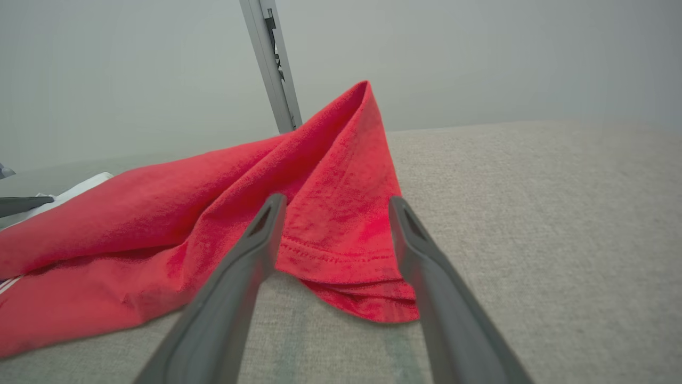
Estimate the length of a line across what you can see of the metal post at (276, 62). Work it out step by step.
Physical size ≈ 6.5 cm
Endpoints: (259, 67), (288, 60)
Size in pixels = √((288 - 259)² + (67 - 60)²) = 30 px
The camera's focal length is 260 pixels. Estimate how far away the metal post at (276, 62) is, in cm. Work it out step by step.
Depth = focal length · physical size / size in pixels = 260 · 6.5 / 30 = 56.3 cm
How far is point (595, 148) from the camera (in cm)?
23.8
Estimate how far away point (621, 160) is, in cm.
21.8
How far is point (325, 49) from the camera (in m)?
0.525
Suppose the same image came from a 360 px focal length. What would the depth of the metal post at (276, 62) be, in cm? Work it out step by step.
Depth = focal length · physical size / size in pixels = 360 · 6.5 / 30 = 78.0 cm
